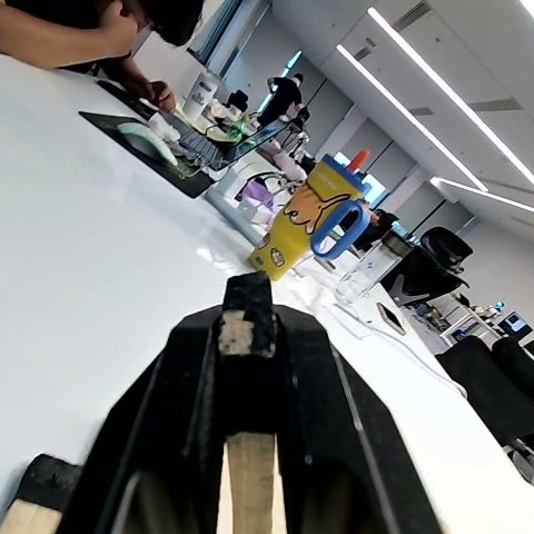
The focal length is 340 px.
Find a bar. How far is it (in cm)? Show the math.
Position in the image: (250, 490)
Edges: (230, 483), (274, 483)
Size in pixels = 274 - 230 = 44 px
Real size: about 1.1 cm
Distance = focal length * real size / size in pixels = 340 * 1.1 / 44 = 8.5 cm
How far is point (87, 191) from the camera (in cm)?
38.1
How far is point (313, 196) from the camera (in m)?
0.502
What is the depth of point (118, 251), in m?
0.330
